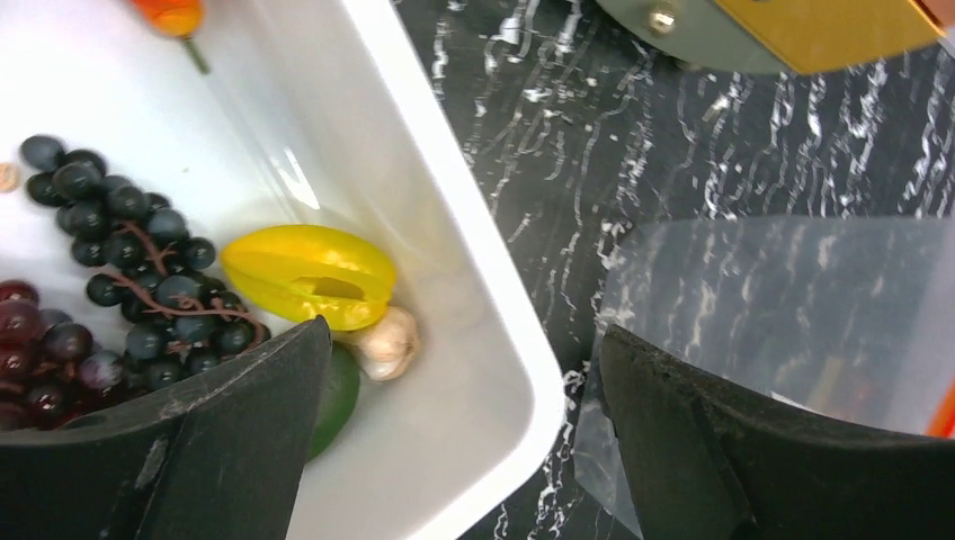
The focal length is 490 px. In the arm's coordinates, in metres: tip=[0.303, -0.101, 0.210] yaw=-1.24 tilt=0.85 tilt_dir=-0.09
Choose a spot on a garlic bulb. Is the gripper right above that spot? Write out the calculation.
Garlic bulb: at (386, 343)
Spot straight below the gripper: (360, 280)
Offset right in the picture ≈ 0.018 m
Offset up in the picture ≈ -0.041 m
Picture right, in the arm's axes = (cos(yaw), sin(yaw)) = (cos(-1.24), sin(-1.24)) = (0.325, -0.946)
Picture up, in the arm's axes = (-sin(yaw), cos(yaw)) = (0.946, 0.325)
Move = offset right × picture right + offset up × picture up = 0.018 × (0.325, -0.946) + (-0.041) × (0.946, 0.325) = (-0.033, -0.030) m
Target = tip + move = (0.303, -0.101) + (-0.033, -0.030) = (0.270, -0.131) m
Length of the move = √((-0.033)² + (-0.030)²) = 0.045 m
Lined up (within 0.02 m)? 0.045 ≥ 0.02, so no
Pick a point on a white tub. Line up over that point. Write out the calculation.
White tub: at (443, 444)
Spot straight below the gripper: (360, 280)
Offset right in the picture ≈ 0.028 m
Offset up in the picture ≈ -0.081 m
Picture right, in the arm's axes = (cos(yaw), sin(yaw)) = (cos(-1.24), sin(-1.24)) = (0.325, -0.946)
Picture up, in the arm's axes = (-sin(yaw), cos(yaw)) = (0.946, 0.325)
Move = offset right × picture right + offset up × picture up = 0.028 × (0.325, -0.946) + (-0.081) × (0.946, 0.325) = (-0.068, -0.053) m
Target = tip + move = (0.303, -0.101) + (-0.068, -0.053) = (0.235, -0.154) m
Length of the move = √((-0.068)² + (-0.053)²) = 0.086 m
Lined up before moving (within 0.02 m)? 0.086 ≥ 0.02, so no
